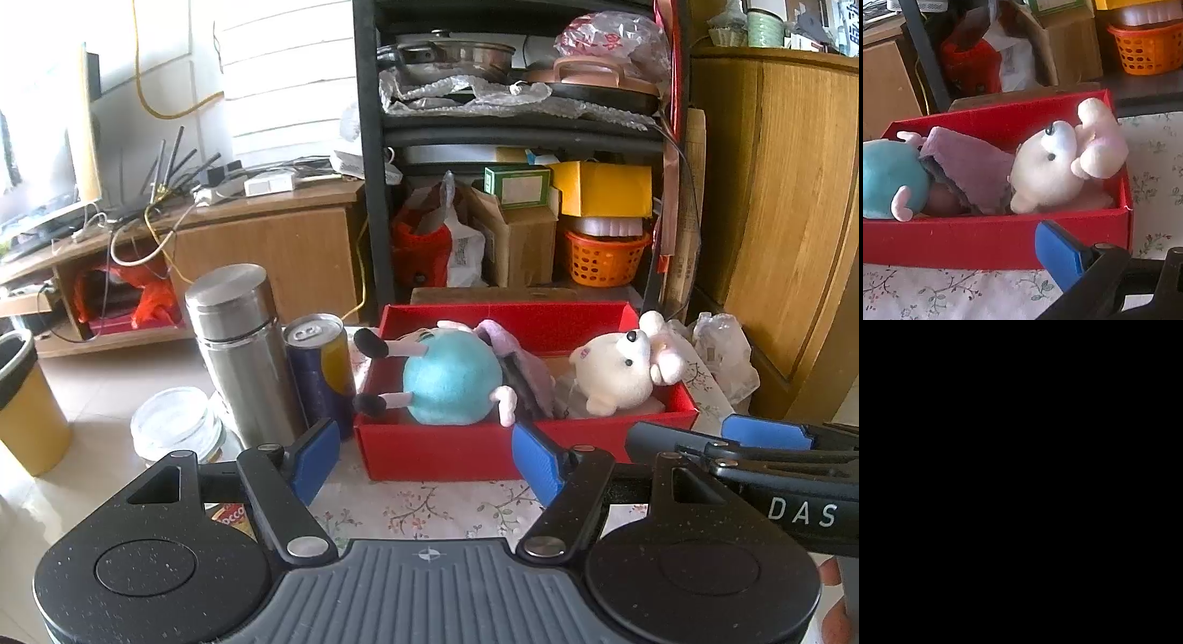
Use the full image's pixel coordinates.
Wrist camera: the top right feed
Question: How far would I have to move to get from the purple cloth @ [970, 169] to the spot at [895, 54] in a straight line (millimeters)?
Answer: 474 mm

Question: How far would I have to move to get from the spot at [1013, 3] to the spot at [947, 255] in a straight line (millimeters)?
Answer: 645 mm

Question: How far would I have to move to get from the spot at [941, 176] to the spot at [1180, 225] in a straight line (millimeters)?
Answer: 225 mm

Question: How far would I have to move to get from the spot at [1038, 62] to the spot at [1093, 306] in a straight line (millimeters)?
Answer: 816 mm

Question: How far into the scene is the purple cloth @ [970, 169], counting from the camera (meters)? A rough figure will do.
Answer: 0.33 m

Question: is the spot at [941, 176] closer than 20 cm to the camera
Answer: Nope

